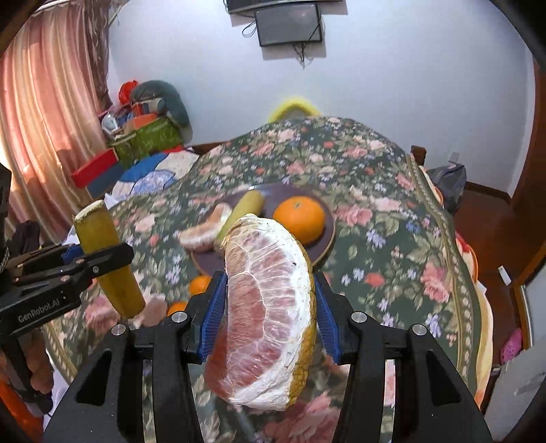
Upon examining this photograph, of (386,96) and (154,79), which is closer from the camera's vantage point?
(386,96)

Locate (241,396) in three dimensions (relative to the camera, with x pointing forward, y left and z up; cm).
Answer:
(7.3, 1.1, -7.8)

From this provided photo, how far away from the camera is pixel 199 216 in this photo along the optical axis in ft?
1.078

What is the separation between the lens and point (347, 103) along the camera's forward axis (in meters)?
1.153

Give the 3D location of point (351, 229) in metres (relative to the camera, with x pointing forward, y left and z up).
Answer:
(0.267, -0.113, -0.004)

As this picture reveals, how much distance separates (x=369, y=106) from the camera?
1111 mm

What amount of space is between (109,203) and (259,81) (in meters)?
1.200

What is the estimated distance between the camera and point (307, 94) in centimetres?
119.3

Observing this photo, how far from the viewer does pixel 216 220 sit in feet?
0.962

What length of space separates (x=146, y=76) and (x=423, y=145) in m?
2.326

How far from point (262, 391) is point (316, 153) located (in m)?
0.520

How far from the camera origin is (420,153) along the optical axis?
0.655 metres

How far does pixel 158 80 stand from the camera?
1.217 meters

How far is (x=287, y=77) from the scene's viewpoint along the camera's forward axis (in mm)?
1138

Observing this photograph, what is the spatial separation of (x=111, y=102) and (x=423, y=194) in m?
2.390

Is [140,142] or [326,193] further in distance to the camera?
[140,142]

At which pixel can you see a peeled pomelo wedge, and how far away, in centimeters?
(266, 313), 9.3 centimeters

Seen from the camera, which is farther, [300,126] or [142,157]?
[142,157]
